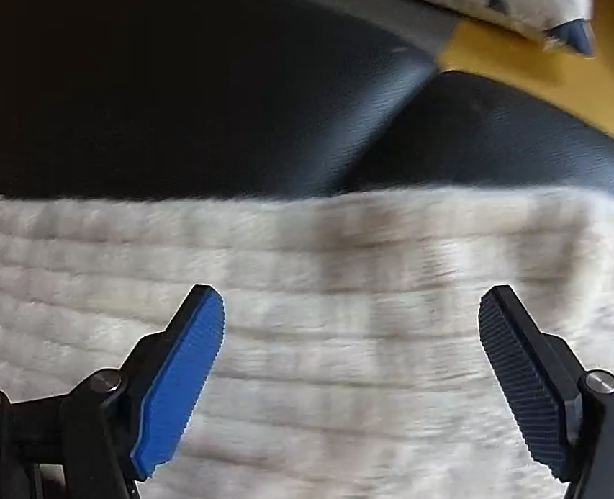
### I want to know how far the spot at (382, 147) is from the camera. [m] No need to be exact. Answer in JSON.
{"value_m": 0.19}

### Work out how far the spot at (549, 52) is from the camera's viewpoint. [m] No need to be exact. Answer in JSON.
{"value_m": 0.44}

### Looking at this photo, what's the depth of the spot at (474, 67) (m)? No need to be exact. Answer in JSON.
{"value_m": 0.45}

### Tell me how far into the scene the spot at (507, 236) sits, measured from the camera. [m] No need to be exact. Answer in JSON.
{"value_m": 0.15}

